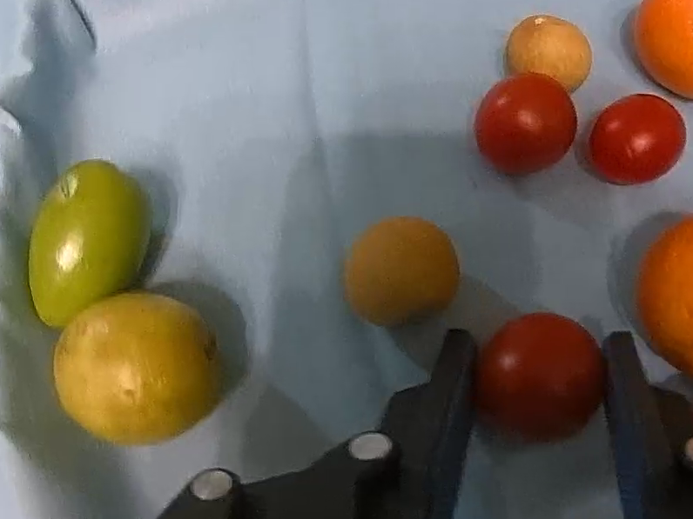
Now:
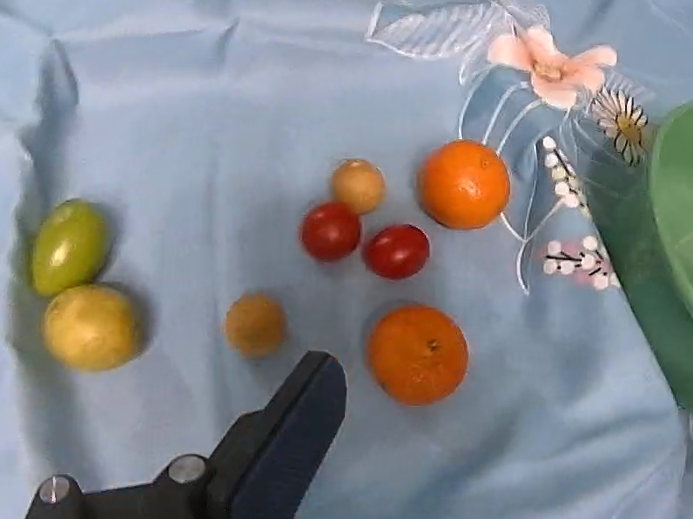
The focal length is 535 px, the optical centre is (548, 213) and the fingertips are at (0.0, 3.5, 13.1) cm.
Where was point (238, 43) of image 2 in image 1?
out of view
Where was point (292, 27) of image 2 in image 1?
out of view
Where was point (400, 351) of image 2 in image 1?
out of view
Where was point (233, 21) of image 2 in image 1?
out of view
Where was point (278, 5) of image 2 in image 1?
out of view
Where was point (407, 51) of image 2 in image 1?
out of view
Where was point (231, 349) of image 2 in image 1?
[388, 348]
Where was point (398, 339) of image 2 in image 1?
out of view
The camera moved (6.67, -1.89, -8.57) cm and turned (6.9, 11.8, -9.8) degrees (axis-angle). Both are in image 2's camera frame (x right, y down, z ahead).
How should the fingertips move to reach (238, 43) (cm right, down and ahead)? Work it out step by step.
In image 1: out of view, so can't triangulate
Depth by eye ≈ 24.6 cm
Right of the camera ≈ -16.9 cm
Down from the camera ≈ -9.3 cm
Offset = (right, down, depth) - fingertips = (-16.9, -9.3, 24.6) - (0.0, 3.5, 13.1) = (-16.9, -12.8, 11.5) cm
Between the fingers? no
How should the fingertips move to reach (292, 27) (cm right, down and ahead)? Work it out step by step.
In image 1: out of view, so can't triangulate
Depth by eye ≈ 26.2 cm
Right of the camera ≈ -14.3 cm
Down from the camera ≈ -10.5 cm
Offset = (right, down, depth) - fingertips = (-14.3, -10.5, 26.2) - (0.0, 3.5, 13.1) = (-14.3, -14.0, 13.1) cm
Between the fingers? no
